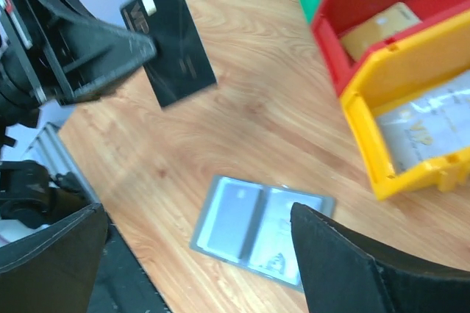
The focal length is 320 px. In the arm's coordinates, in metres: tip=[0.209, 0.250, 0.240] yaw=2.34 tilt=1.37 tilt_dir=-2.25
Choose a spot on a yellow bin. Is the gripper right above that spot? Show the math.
Yellow bin: at (463, 43)
Going straight down, the gripper lands at: (310, 274)
Offset right in the picture ≈ 0.173 m
Offset up in the picture ≈ 0.171 m
Picture right, in the arm's axes = (cos(yaw), sin(yaw)) = (cos(2.34), sin(2.34)) = (-0.696, 0.718)
Picture up, in the arm's axes = (-sin(yaw), cos(yaw)) = (-0.718, -0.696)
Move = offset right · picture right + offset up · picture up = 0.173 · (-0.696, 0.718) + 0.171 · (-0.718, -0.696) = (-0.243, 0.005) m
Goal = tip + move = (0.209, 0.250) + (-0.243, 0.005) = (-0.034, 0.255) m
Length of the move = √((-0.243)² + 0.005²) = 0.243 m
Lined up (within 0.02 m)? 0.243 ≥ 0.02, so no
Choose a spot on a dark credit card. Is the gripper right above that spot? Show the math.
Dark credit card: at (180, 73)
Going straight down, the gripper lands at: (310, 274)
Offset right in the picture ≈ -0.027 m
Offset up in the picture ≈ 0.125 m
Picture right, in the arm's axes = (cos(yaw), sin(yaw)) = (cos(2.34), sin(2.34)) = (-0.696, 0.718)
Picture up, in the arm's axes = (-sin(yaw), cos(yaw)) = (-0.718, -0.696)
Move = offset right · picture right + offset up · picture up = -0.027 · (-0.696, 0.718) + 0.125 · (-0.718, -0.696) = (-0.071, -0.106) m
Goal = tip + move = (0.209, 0.250) + (-0.071, -0.106) = (0.138, 0.144) m
Length of the move = √((-0.071)² + (-0.106)²) = 0.128 m
Lined up (within 0.02 m)? 0.128 ≥ 0.02, so no
